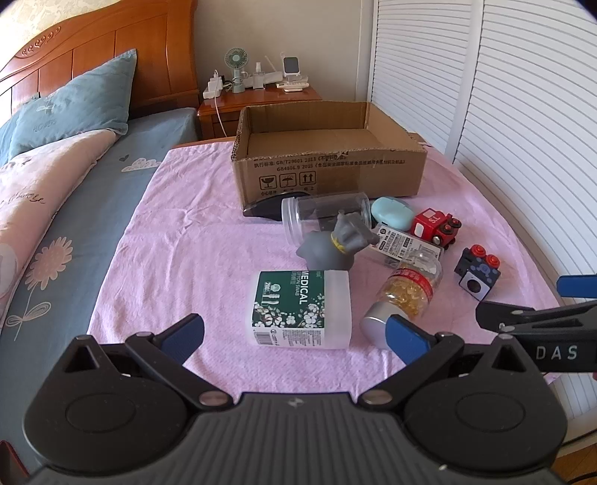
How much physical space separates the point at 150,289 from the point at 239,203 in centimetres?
16.7

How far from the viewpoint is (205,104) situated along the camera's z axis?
94.4cm

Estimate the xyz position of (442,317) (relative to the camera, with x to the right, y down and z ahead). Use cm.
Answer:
(14.4, 6.5, 24.0)

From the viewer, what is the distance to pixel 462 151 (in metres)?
0.642

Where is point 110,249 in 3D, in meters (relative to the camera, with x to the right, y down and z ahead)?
(-0.342, -0.003, 0.434)

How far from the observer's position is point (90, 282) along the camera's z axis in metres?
0.377

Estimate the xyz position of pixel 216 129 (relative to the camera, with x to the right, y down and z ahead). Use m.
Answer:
(-0.298, -0.458, 0.951)

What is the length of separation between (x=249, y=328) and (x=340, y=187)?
0.723 feet

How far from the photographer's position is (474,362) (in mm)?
76

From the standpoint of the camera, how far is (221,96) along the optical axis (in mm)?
1016

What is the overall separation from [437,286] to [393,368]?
105 mm

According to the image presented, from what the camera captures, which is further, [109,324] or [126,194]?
[126,194]

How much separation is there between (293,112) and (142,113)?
0.893 m

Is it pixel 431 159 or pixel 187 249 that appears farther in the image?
pixel 431 159

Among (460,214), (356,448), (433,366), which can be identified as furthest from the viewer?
(460,214)

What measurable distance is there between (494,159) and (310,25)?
1.056 m

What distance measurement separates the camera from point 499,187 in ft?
1.723

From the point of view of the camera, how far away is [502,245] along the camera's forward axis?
0.990ft

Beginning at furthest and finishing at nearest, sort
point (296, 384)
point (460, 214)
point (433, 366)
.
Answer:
point (460, 214), point (296, 384), point (433, 366)

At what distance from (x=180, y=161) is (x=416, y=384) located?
52.2 cm

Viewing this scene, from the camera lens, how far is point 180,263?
299 mm

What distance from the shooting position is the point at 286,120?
503mm

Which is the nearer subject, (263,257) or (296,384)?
(296,384)
